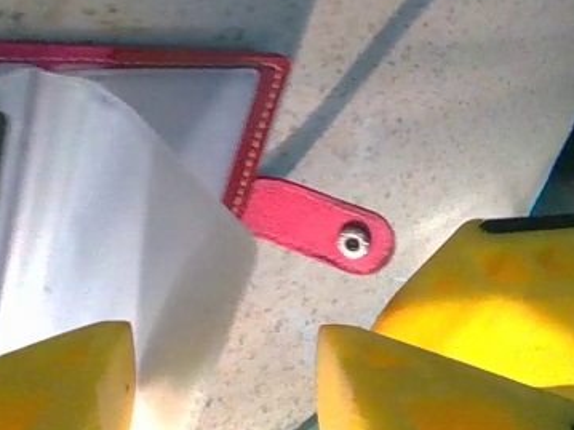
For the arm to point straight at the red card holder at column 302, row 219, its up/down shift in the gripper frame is 40 millimeters down.
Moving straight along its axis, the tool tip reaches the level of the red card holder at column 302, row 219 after 92 millimeters.
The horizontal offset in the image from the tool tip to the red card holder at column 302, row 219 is 24 millimeters right.
